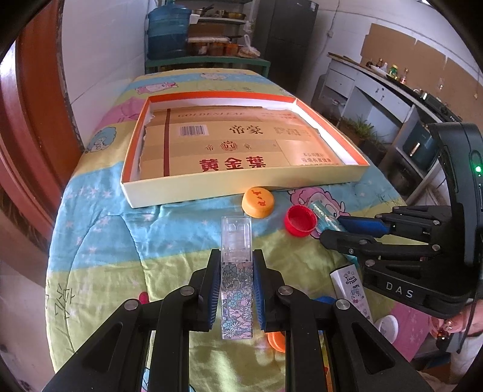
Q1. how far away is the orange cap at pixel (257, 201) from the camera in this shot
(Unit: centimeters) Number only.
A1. 16.6

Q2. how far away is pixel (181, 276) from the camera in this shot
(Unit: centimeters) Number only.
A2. 12.6

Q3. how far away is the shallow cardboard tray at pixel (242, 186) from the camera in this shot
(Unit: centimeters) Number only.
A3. 17.3

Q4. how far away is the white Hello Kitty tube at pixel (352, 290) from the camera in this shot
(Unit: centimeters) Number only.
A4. 12.2

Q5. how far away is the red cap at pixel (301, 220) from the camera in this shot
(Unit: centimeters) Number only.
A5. 16.0

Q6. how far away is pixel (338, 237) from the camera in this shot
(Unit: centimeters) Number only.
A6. 14.0

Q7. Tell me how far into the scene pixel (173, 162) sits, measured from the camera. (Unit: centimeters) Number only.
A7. 19.4

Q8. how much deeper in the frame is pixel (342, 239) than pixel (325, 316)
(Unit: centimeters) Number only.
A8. 7.3

